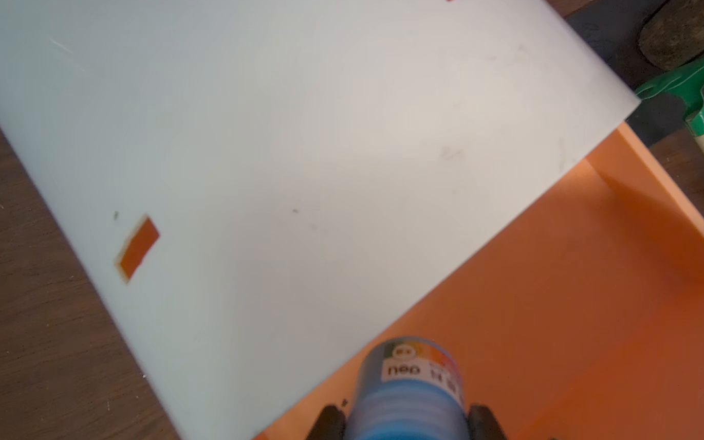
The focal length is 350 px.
(1) Could you figure out which of pixel column 160, row 184 and the blue paint can at column 408, row 420 is farther away?
Solution: Pixel column 160, row 184 is farther.
(2) Which is the more faraway one, pixel column 377, row 185 or pixel column 21, row 292?
Solution: Pixel column 21, row 292, by depth.
(3) Along the viewing direction, how far away is pixel column 18, row 238?
Solution: Estimated at 394 mm.
(4) What distance separates pixel column 405, row 148 from the camera?
Solution: I'd say 86 mm.
(5) how far is pixel column 199, row 177 from pixel column 405, row 148 in real life
Solution: Somewhere around 56 mm.
(6) Estimate the camera's range to pixel column 199, row 177.
Solution: Roughly 101 mm from the viewpoint.
(7) Is the separation between pixel column 307, row 105 and the camera under 50 mm?
Solution: Nope.
